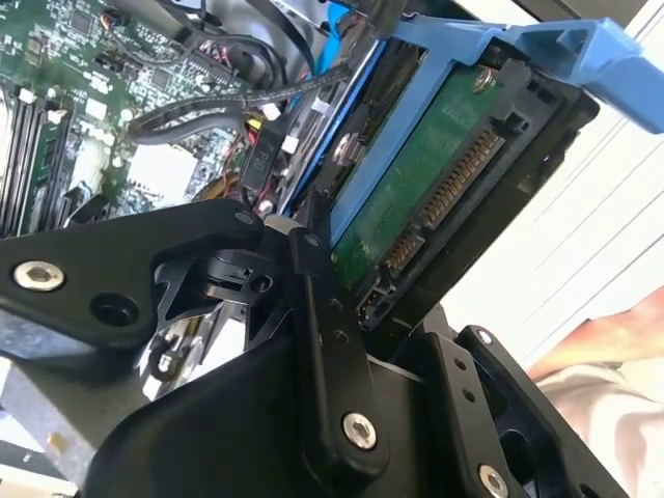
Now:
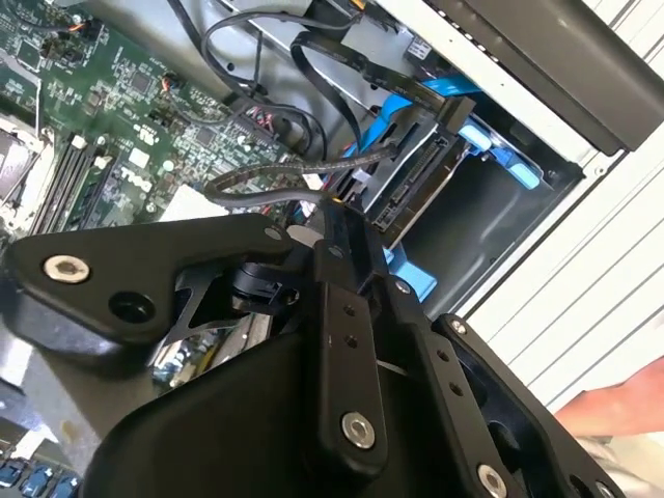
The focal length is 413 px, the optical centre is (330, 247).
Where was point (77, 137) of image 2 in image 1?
[23, 90]
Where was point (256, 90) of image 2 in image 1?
[206, 21]
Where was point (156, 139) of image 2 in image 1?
[109, 87]
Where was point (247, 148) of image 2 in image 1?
[206, 89]
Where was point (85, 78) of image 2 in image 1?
[21, 22]
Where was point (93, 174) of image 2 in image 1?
[49, 130]
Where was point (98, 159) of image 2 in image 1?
[50, 113]
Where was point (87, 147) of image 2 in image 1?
[37, 101]
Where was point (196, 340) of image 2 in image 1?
hidden
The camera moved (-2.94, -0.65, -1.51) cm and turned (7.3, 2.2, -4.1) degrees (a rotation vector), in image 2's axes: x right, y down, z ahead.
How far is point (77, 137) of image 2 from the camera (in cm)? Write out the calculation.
Match in image 1: (23, 90)
Lens distortion: small
Corrected for the turn = (23, 90) rotated by (-7.3, -2.2, 4.1) degrees = (22, 123)
Shift in x = 22 - 77 = -55 px
Pixels from centre = 22 - 330 = -308 px
Depth = (focal length * move right - pixels from centre * move ahead) / shift = (413 * (-2.94) - (-308) * (-1.51)) / (-55) = (-1214.22 - 465.08) / (-55) = -1679.3 / (-55) = 30.5 cm
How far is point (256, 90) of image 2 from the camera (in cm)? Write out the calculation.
Match in image 1: (206, 21)
Lens distortion: small
Corrected for the turn = (206, 21) rotated by (-7.3, -2.2, 4.1) degrees = (210, 75)
Shift in x = 210 - 256 = -46 px
Pixels from centre = 210 - 330 = -120 px
Depth = (focal length * move right - pixels from centre * move ahead) / shift = (413 * (-2.94) - (-120) * (-1.51)) / (-46) = (-1214.22 - 181.2) / (-46) = -1395.42 / (-46) = 30.3 cm
